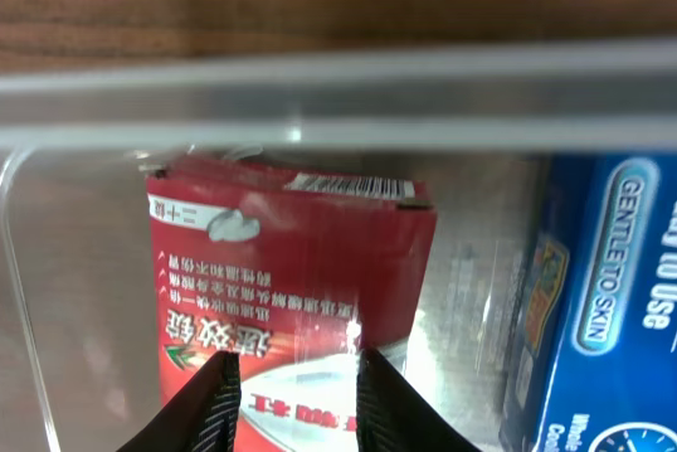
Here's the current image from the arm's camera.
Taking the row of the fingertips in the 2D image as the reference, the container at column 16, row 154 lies above it.
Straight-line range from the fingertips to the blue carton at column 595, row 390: 3.0 inches.
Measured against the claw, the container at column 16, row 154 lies left.
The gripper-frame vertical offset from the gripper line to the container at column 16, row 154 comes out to 1.2 inches up.
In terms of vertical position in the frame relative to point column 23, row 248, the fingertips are further down.
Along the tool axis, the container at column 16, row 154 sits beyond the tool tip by 3.1 inches.
